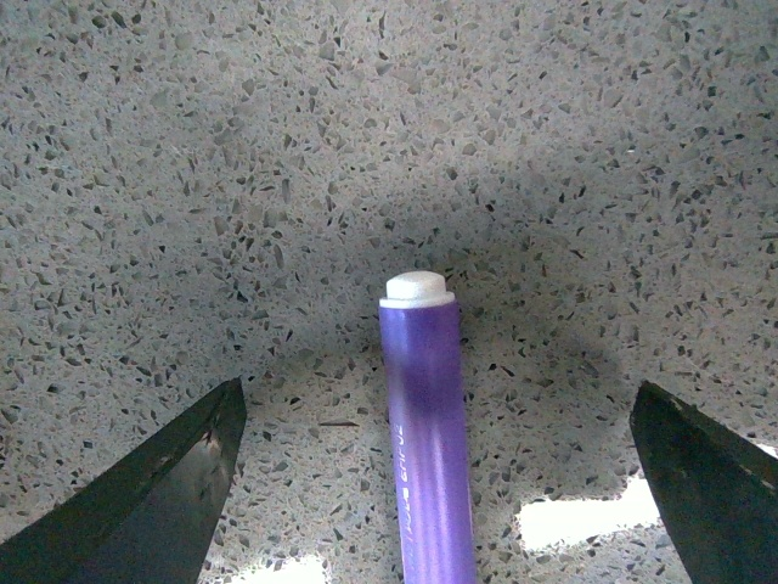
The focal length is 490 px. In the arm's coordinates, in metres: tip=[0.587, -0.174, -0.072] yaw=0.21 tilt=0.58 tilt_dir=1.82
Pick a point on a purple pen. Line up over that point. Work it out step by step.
Purple pen: pixel (419, 313)
Spot straight below the gripper: (431, 401)
Gap right in the picture ~ -0.003 m
Gap up in the picture ~ 0.018 m
Picture right, in the arm's axes = (cos(yaw), sin(yaw)) = (cos(0.21), sin(0.21)) = (0.978, 0.208)
Picture up, in the arm's axes = (-sin(yaw), cos(yaw)) = (-0.208, 0.978)
Move = gap right * picture right + gap up * picture up = -0.003 * (0.978, 0.208) + 0.018 * (-0.208, 0.978) = (-0.007, 0.017) m
Target = tip + move = (0.587, -0.174) + (-0.007, 0.017) = (0.580, -0.157) m
Length of the move = sqrt((-0.007)**2 + 0.017**2) = 0.018 m
Already lined up (within 0.02 m)? 0.018 < 0.02, so yes
